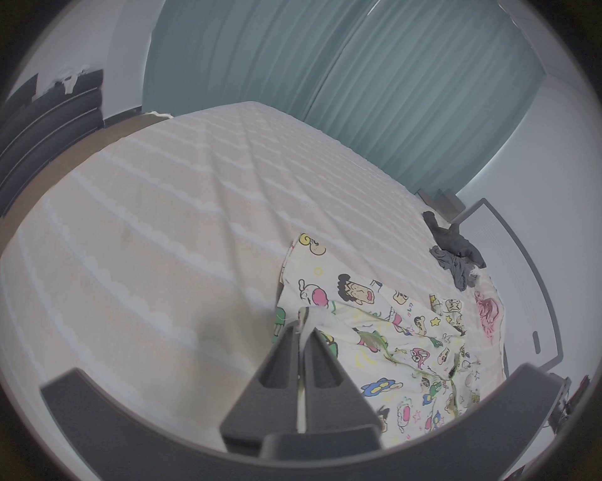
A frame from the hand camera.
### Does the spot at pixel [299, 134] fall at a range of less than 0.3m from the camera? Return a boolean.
false

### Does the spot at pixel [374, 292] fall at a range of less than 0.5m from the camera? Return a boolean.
true

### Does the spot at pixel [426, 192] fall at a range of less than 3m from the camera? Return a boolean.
true

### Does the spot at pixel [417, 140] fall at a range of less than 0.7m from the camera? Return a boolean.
false

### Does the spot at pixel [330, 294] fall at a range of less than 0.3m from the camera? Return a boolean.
true

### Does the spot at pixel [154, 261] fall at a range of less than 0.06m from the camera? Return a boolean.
false

